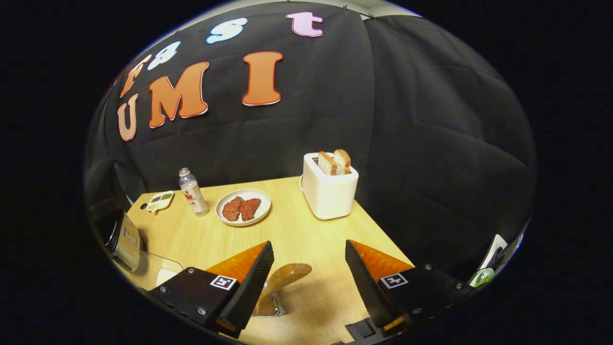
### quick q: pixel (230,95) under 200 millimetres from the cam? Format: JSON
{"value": false}

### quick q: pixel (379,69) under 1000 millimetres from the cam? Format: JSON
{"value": true}

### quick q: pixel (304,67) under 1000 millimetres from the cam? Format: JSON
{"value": true}

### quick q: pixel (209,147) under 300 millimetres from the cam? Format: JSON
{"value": false}

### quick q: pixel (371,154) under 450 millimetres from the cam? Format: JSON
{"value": false}

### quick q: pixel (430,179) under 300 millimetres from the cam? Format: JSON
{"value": false}

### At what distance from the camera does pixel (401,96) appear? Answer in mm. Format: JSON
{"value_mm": 501}

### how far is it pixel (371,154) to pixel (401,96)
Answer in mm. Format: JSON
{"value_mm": 388}

